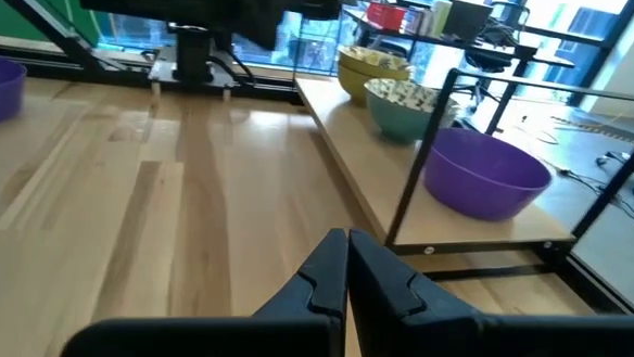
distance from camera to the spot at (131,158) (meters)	0.383
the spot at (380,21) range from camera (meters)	2.162
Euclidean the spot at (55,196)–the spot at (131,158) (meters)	0.086
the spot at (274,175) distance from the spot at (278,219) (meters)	0.080
